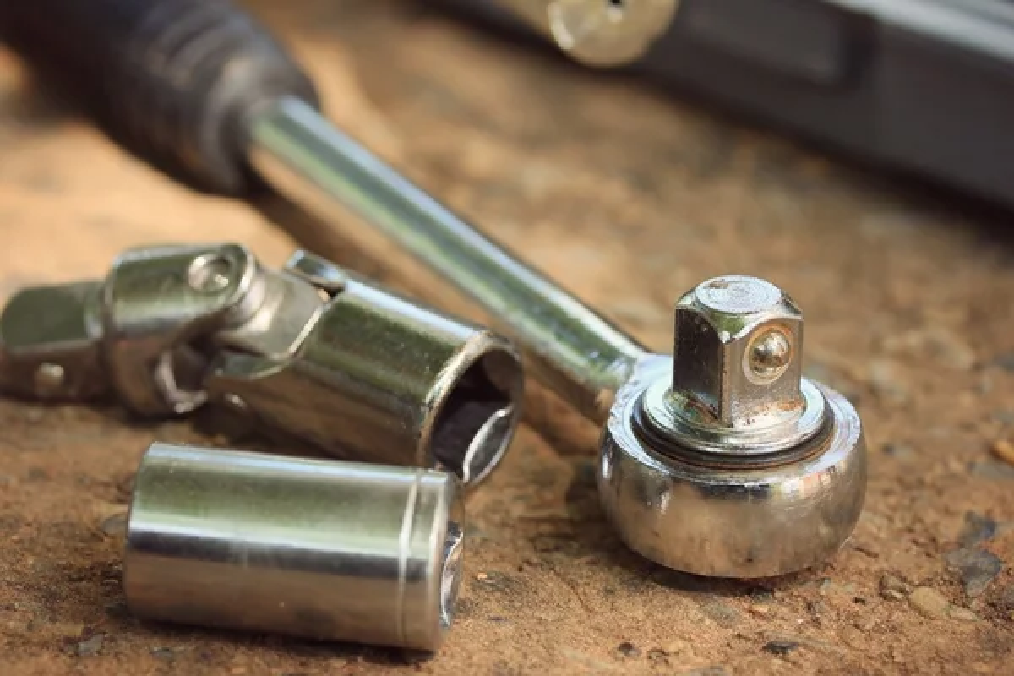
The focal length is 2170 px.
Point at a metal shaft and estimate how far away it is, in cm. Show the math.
Location: (443, 250)
Edge pixels: (254, 115), (622, 382)
Span in the image = √((622 − 254)² + (382 − 115)²) = 455 px
Real span ≈ 6.2 cm
Distance = focal length × real span / span in the image = 2170 × 6.2 / 455 = 29.6 cm
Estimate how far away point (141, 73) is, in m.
0.328
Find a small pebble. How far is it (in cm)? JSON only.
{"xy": [975, 568], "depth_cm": 25.3}
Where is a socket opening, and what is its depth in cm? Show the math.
Location: (479, 416)
Edge pixels: (455, 474), (506, 350)
Span in the image = √((506 − 455)² + (474 − 350)²) = 134 px
Real span ≈ 1.6 cm
Distance = focal length × real span / span in the image = 2170 × 1.6 / 134 = 25.9 cm
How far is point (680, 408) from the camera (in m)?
0.244
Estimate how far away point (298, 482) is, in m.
0.234
